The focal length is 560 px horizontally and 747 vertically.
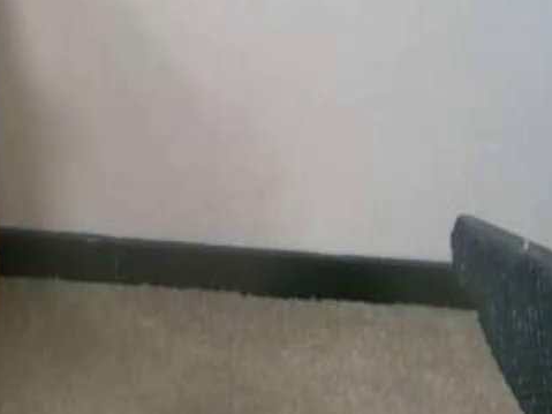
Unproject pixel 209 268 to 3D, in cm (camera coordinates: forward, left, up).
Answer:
(73.8, 9.1, -6.0)

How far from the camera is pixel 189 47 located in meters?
0.629

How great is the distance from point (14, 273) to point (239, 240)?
0.982 ft

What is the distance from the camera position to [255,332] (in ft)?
2.377

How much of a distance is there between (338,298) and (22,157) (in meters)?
0.440

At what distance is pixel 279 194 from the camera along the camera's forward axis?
2.337 ft

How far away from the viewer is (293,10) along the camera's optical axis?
0.628 m

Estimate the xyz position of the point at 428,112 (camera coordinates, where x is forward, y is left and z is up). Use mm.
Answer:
(694, -171, 82)

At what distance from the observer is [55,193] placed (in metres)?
0.667

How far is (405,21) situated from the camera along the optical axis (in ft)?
2.118

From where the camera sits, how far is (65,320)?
2.151 feet

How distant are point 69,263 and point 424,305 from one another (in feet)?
1.589

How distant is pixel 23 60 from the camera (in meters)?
0.603

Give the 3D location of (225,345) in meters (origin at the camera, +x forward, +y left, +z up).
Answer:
(0.694, 0.065, -0.129)

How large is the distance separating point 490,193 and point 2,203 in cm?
61.4

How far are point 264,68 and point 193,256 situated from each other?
0.206 m

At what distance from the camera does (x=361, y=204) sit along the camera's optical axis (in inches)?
28.74

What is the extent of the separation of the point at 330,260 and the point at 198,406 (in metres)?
0.239
